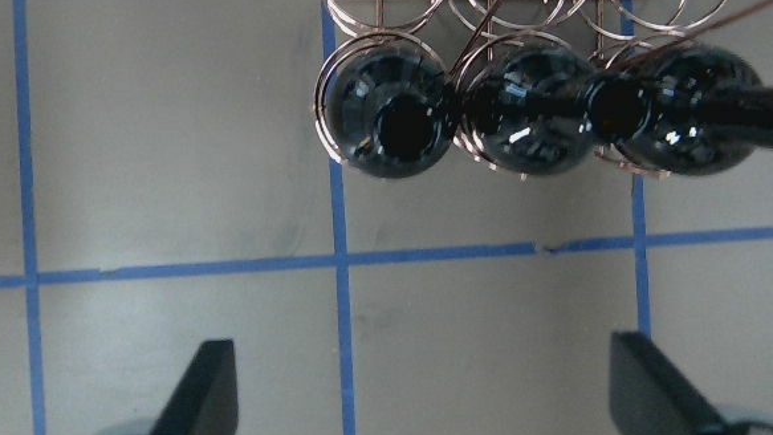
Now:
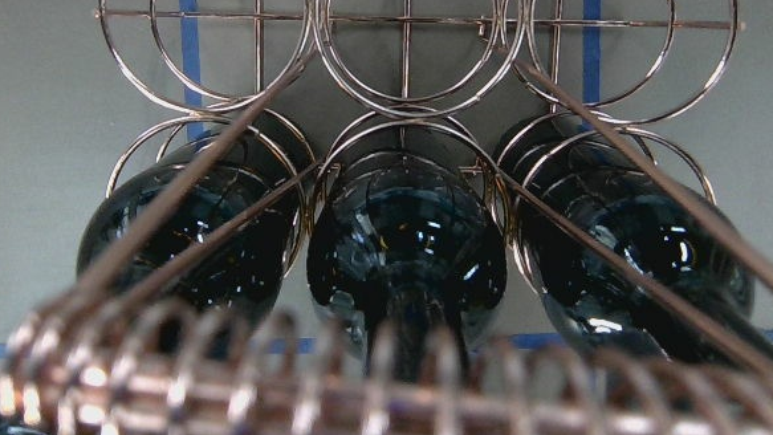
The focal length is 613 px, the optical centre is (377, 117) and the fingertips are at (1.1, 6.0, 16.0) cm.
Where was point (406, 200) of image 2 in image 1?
[537, 58]
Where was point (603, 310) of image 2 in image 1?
[677, 121]
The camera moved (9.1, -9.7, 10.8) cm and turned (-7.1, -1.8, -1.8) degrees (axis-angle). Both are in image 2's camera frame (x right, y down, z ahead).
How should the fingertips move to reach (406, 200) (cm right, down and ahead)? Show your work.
Match in image 1: (537, 58)
Lens distortion: small
With the camera's turn undone = (537, 58) rotated by (7.1, 1.8, 1.8) degrees = (564, -15)
Parallax in y = -15 − 200 = -215 px
Pixels from centre = -15 − 117 = -132 px
Depth = (focal length × move down − pixels from centre × move ahead) ÷ parallax = (613 × (-9.7) − (-132) × 10.8) ÷ (-215) = (-5946.1 − (-1425.6)) ÷ (-215) = -4520.5 ÷ (-215) = 21.0 cm
Right of the camera = (x − centre x) × depth ÷ focal length = (406 − 377) × 21.0 ÷ 613 = 1.0 cm
Down from the camera = (y − centre y) × depth ÷ focal length = (200 − 117) × 21.0 ÷ 613 = 2.8 cm
Offset = (right, down, depth) − fingertips = (1.0, 2.8, 21.0) − (1.1, 6.0, 16.0) = (-0.1, -3.2, 5.0) cm
Would closing now pinch that exact spot? no
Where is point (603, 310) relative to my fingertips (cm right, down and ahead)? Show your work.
Match in image 1: (677, 121)
Lens distortion: small
With the camera's turn undone = (677, 121) rotated by (7.1, 1.8, 1.8) degrees = (704, 54)
Parallax in y = 54 − 310 = -256 px
Pixels from centre = 54 − 117 = -63 px
Depth = (focal length × move down − pixels from centre × move ahead) ÷ parallax = (613 × (-9.7) − (-63) × 10.8) ÷ (-256) = (-5946.1 − (-680.4)) ÷ (-256) = -5265.7 ÷ (-256) = 20.6 cm
Right of the camera = (x − centre x) × depth ÷ focal length = (603 − 377) × 20.6 ÷ 613 = 7.6 cm
Down from the camera = (y − centre y) × depth ÷ focal length = (310 − 117) × 20.6 ÷ 613 = 6.5 cm
Offset = (right, down, depth) − fingertips = (7.6, 6.5, 20.6) − (1.1, 6.0, 16.0) = (6.5, 0.5, 4.6) cm
Would closing now pinch that exact spot? no
